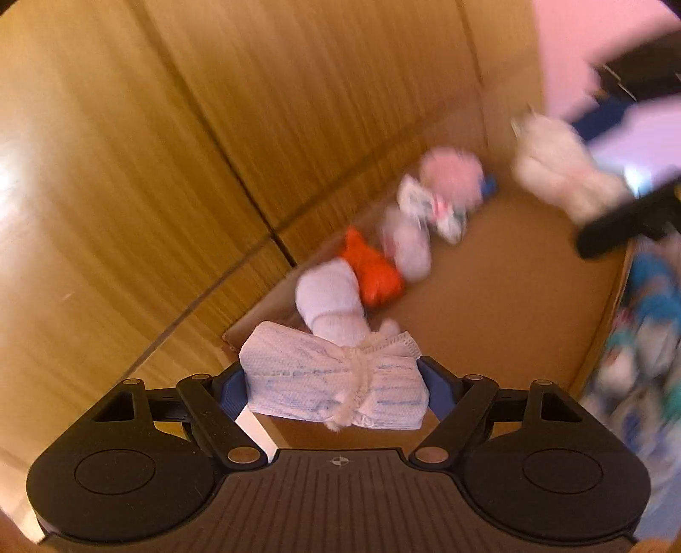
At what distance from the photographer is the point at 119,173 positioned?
0.158 m

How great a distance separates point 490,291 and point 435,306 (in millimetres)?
42

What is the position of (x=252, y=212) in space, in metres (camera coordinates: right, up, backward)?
(-0.067, 0.052, -0.231)

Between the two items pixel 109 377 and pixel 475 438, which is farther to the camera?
pixel 109 377

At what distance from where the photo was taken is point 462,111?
305 millimetres

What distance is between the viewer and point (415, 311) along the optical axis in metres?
0.220

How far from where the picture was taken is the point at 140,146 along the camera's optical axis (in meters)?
0.159

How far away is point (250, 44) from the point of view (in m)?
0.167

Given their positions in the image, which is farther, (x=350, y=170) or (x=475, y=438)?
(x=350, y=170)

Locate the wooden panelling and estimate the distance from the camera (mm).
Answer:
[170,149], 174 mm

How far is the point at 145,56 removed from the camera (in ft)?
0.431

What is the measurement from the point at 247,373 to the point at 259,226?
0.484 feet

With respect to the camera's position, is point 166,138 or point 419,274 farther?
point 419,274

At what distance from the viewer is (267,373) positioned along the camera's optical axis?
0.388 feet

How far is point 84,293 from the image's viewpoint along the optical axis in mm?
166

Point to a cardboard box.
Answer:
[510,297]

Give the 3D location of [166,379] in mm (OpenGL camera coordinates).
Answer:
(-148, -85, -230)

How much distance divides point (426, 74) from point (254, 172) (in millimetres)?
206

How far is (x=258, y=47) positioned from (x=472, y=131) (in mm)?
267
